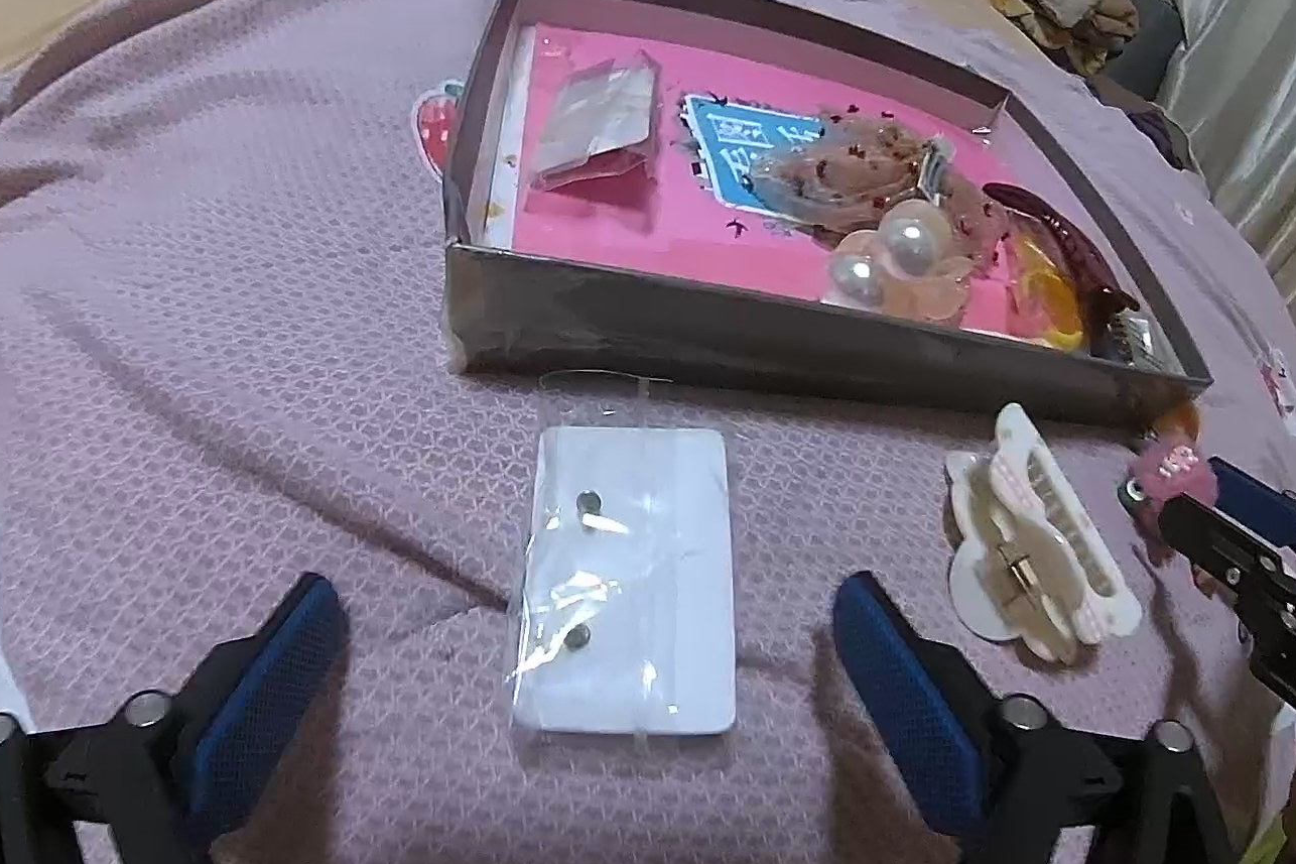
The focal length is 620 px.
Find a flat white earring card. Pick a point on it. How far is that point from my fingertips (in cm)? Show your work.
Where the fingertips would meet: pixel (581, 575), depth ≈ 13.1 cm
Flat white earring card: pixel (630, 594), depth ≈ 11.4 cm
Ahead = object depth - fingertip depth = 11.4 - 13.1 = -1.7 cm
Right of the fingertips ≈ 0.9 cm
Down from the fingertips ≈ -0.1 cm
Total distance = √(ahead² + right² + down²) = √((-1.7)² + 0.9² + (-0.1)²) = 1.9 cm
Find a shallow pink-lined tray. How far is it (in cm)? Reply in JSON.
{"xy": [785, 335], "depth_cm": 13.8}
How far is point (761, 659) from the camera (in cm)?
12.0
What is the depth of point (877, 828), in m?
0.101
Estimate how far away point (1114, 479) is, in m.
0.167
